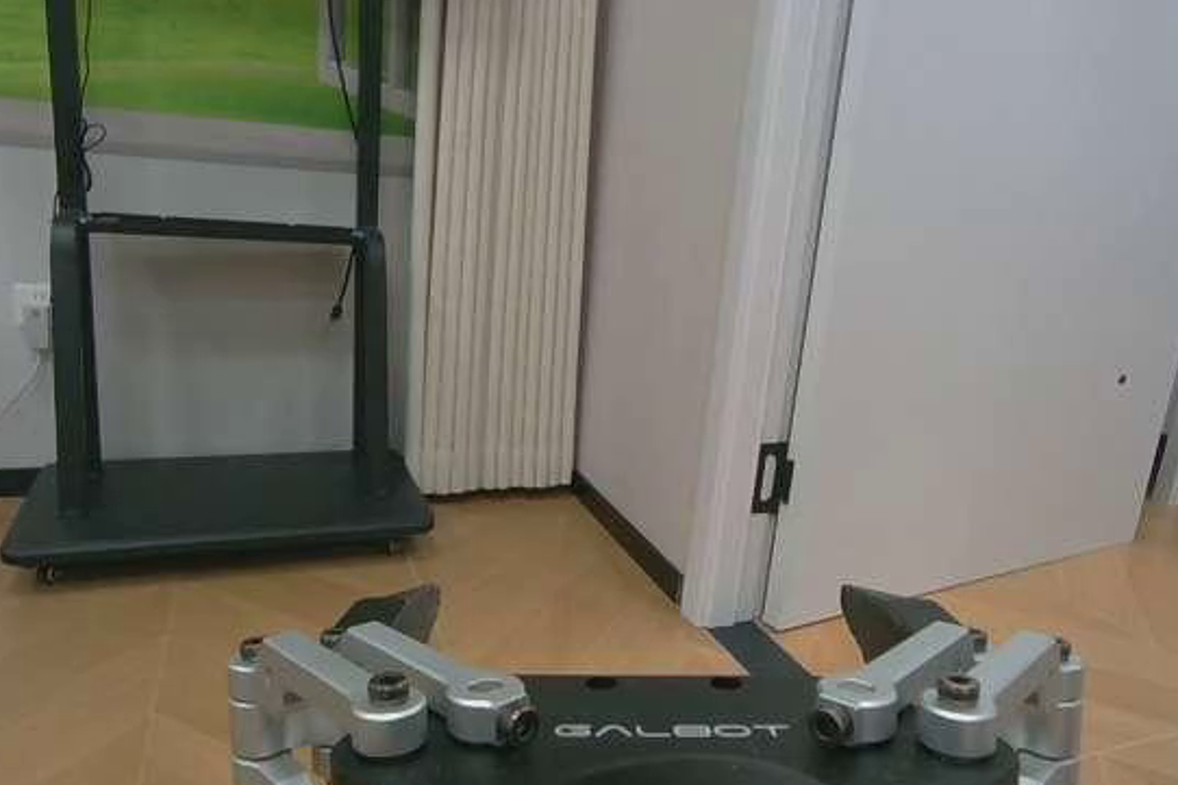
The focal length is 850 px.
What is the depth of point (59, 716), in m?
1.085
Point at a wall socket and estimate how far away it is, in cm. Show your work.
Pixel: (29, 296)
Opposite edges: (31, 283), (31, 349)
Span in pixels = 349 - 283 = 66 px
Actual span: about 12.5 cm
Distance = focal length * actual span / span in pixels = 850 * 12.5 / 66 = 161.0 cm
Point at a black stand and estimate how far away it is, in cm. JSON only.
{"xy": [92, 509], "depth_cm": 147.5}
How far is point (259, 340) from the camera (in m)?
1.791
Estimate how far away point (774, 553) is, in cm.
144.0
